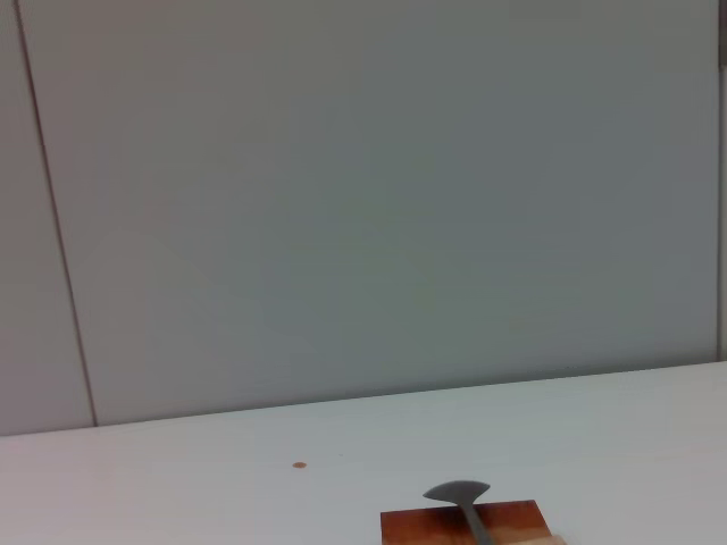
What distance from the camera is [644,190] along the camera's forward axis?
1.387 feet

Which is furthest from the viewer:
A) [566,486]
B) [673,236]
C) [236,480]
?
[673,236]

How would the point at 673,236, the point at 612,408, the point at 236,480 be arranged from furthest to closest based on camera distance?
the point at 673,236 → the point at 612,408 → the point at 236,480

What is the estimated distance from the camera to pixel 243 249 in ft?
1.385

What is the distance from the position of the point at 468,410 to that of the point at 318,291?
0.379 feet

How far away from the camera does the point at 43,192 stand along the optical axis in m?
0.409

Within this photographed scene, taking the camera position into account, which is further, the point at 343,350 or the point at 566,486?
the point at 343,350

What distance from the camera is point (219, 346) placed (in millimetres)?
437

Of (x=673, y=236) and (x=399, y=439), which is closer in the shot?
(x=399, y=439)

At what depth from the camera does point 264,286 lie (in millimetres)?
428

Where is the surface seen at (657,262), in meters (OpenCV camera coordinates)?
(0.187, -0.008, 0.433)

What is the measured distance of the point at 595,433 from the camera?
1.187ft

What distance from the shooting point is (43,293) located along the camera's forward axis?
424 mm

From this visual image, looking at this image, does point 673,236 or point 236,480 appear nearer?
point 236,480

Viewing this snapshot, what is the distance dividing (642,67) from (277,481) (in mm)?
309

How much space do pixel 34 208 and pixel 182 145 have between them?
0.095 m

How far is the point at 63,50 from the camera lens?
391mm

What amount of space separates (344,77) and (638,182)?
18.8cm

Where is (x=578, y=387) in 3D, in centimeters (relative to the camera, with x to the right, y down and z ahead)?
(13.5, 6.8, 42.3)

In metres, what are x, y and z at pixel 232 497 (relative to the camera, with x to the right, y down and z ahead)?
(-0.060, 0.107, 0.336)

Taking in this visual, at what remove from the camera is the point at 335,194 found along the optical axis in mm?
416

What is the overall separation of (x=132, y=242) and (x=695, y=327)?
355 mm

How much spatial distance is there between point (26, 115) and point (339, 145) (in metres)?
0.178
